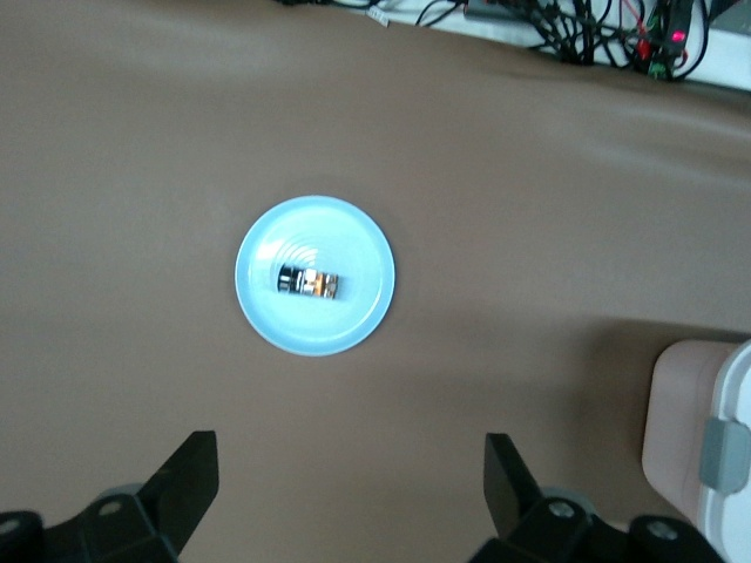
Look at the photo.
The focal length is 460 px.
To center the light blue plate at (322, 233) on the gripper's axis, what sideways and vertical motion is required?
Left by 2.3 inches; up by 3.6 inches
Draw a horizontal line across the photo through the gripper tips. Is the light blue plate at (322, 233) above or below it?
Above
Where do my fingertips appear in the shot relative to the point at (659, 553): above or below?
Above
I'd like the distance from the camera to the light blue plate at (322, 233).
Approx. 21.4 inches
